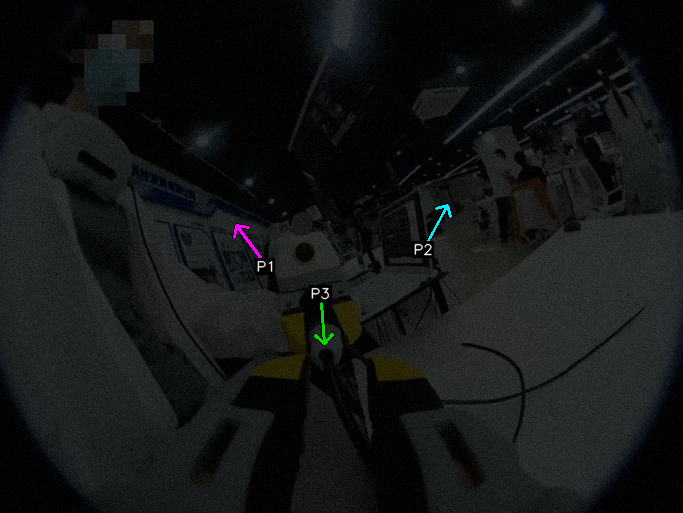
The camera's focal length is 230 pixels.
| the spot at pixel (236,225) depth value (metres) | 3.5 |
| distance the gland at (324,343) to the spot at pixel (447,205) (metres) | 6.0 |
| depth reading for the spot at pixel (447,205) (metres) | 5.3 |
